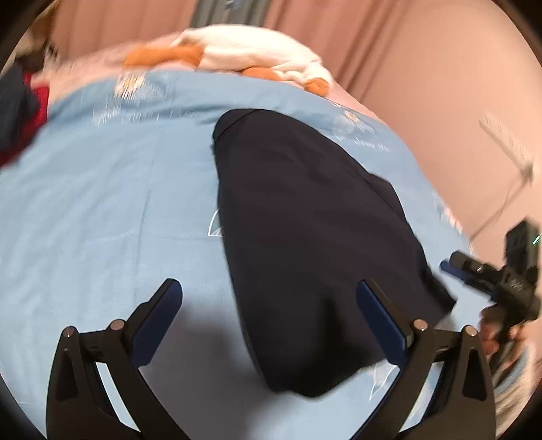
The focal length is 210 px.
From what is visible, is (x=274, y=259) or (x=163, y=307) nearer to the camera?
(x=163, y=307)

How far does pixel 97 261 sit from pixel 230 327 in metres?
0.148

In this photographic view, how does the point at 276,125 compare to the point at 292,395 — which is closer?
the point at 292,395

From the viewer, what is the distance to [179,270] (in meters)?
0.180

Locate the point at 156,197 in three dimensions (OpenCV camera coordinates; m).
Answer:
(-0.140, -0.031, 0.224)

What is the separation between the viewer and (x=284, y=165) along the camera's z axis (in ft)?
0.733

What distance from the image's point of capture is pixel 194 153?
0.982 feet

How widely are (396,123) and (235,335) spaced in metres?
1.435

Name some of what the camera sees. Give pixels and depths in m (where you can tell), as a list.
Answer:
- dark navy garment (312, 237): 0.177 m
- power strip (505, 139)
- light blue bedspread (102, 217): 0.180 m

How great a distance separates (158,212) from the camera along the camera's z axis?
0.213 metres

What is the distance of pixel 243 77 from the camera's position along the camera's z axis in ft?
1.279

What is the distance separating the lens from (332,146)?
0.868 ft

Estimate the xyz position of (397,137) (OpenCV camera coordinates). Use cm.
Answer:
(48.6, -32.8, 64.5)

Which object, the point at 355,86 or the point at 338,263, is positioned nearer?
the point at 338,263

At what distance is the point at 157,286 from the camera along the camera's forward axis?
16.3cm

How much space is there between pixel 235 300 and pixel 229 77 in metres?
0.440

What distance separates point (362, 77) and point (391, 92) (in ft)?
0.785

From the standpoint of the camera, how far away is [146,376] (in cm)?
10.5
